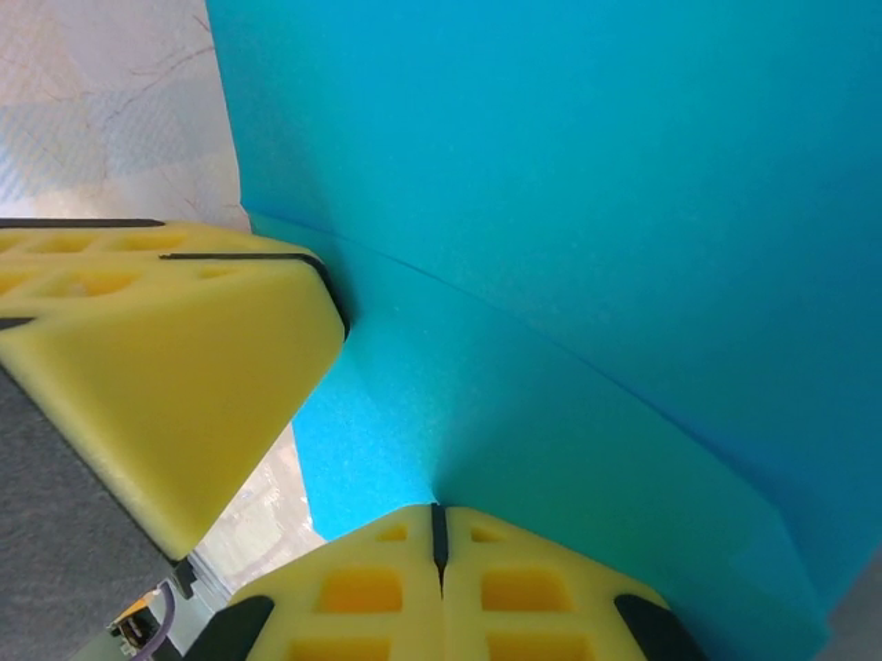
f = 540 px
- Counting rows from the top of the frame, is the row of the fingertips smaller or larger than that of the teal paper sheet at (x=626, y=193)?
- The row number is larger for the fingertips.
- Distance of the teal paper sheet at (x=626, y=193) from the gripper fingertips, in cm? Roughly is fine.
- The teal paper sheet at (x=626, y=193) sits 7 cm from the gripper's fingertips.
